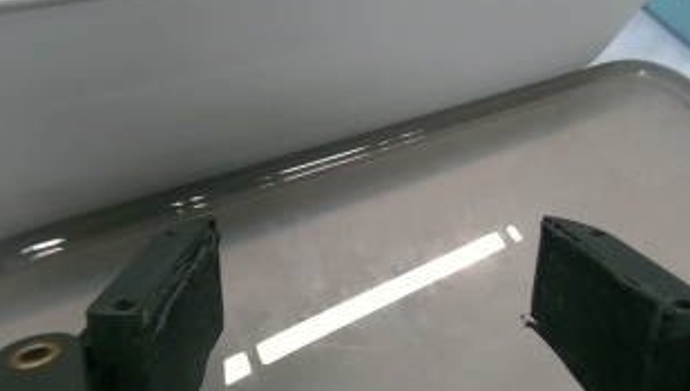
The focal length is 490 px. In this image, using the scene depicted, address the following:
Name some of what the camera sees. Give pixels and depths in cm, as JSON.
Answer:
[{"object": "grey tray", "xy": [414, 177], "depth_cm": 17.4}]

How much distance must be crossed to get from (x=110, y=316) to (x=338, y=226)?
0.326ft

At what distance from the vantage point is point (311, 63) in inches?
5.15

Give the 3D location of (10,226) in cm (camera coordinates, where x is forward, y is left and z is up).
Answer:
(12.7, 9.1, -0.8)

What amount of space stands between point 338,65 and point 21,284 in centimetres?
10.6

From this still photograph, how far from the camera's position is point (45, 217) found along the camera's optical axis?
13.1cm

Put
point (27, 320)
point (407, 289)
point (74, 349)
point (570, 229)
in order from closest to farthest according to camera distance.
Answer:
point (74, 349) → point (570, 229) → point (27, 320) → point (407, 289)

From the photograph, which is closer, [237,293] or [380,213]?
[237,293]

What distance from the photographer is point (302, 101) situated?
0.14 meters

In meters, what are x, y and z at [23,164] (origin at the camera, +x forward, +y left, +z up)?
(0.112, 0.076, 0.007)

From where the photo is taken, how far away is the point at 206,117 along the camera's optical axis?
12.9 centimetres

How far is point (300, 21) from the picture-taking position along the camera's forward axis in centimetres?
11.6

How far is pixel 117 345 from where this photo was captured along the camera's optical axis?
0.206ft

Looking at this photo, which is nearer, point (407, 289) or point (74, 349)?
point (74, 349)

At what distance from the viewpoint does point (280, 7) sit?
0.361ft

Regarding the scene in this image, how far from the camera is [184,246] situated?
0.08 meters

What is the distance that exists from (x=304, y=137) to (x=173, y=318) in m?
0.10
